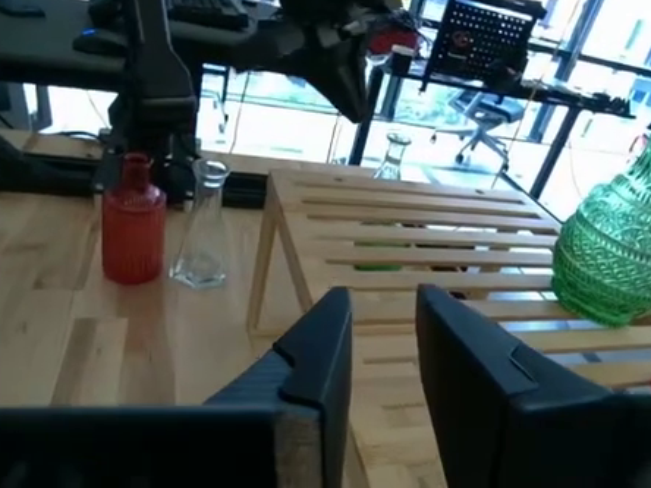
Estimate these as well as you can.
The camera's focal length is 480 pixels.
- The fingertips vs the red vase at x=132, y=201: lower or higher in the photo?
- Lower.
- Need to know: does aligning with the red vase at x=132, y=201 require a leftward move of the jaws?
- Yep.
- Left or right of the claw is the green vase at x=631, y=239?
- Right.
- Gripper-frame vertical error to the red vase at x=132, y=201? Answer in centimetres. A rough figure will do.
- Down: 8 centimeters.
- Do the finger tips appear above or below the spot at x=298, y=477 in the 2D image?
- Above.
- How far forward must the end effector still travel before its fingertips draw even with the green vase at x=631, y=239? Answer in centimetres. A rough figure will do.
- 15 centimeters.
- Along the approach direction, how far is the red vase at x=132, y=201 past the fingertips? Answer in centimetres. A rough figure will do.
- 33 centimeters.
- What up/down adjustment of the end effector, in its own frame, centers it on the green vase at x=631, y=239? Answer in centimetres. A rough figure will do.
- Down: 4 centimeters.
